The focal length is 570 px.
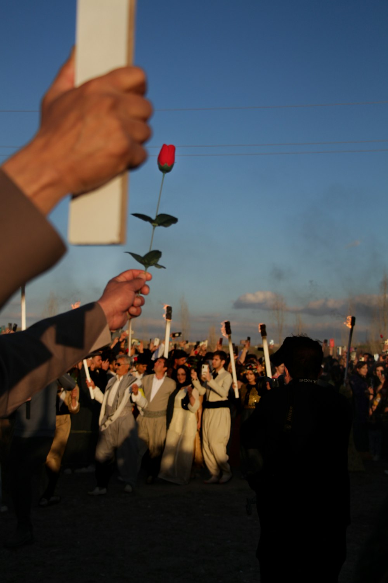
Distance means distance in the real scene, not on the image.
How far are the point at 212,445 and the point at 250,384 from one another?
1.24 metres

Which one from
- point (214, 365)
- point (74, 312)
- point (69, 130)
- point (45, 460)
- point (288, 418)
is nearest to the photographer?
point (69, 130)

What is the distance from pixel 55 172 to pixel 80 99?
0.11 metres

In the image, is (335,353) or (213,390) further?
(335,353)

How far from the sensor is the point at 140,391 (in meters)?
9.46

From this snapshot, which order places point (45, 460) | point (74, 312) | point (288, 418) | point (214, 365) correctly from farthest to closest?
1. point (214, 365)
2. point (45, 460)
3. point (288, 418)
4. point (74, 312)

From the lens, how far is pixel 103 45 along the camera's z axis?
80 cm

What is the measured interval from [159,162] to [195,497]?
7.41 meters

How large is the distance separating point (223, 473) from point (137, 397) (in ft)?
7.00

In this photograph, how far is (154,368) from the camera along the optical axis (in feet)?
33.4

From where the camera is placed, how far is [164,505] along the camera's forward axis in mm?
8188

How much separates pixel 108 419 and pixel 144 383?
125 centimetres

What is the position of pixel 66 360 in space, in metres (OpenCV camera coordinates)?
(-0.39, 0.21, 1.76)

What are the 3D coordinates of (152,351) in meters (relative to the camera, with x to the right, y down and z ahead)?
(-1.22, 1.77, 16.81)

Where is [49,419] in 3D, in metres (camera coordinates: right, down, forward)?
(-1.68, 1.48, 6.61)

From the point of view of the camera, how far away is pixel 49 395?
6.70 m

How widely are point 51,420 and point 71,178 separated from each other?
6.30 m

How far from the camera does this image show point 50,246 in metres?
0.74

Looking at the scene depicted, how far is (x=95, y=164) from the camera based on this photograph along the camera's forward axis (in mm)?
736

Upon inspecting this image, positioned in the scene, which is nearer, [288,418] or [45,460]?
[288,418]

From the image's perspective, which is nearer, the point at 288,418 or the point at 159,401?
the point at 288,418

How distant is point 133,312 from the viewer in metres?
1.95

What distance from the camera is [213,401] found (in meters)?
10.1
